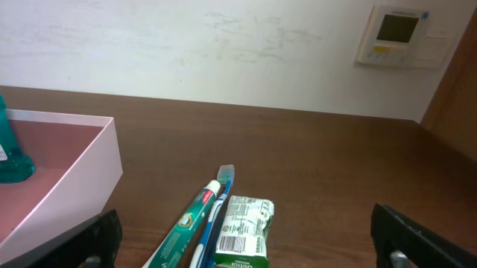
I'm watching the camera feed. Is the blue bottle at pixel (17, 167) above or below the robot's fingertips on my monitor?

Above.

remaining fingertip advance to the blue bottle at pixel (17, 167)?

19 centimeters.

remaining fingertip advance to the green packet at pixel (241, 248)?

10 centimeters.

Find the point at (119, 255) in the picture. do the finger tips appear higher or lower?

Higher.

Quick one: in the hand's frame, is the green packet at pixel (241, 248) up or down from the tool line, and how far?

Down by 13 centimeters.

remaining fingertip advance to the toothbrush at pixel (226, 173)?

23 centimeters.

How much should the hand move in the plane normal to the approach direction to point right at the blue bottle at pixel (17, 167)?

Left by 28 centimeters / down by 10 centimeters.

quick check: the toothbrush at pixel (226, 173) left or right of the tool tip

Left.

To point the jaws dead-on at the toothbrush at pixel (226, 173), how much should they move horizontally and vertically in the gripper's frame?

Left by 2 centimeters / down by 13 centimeters.

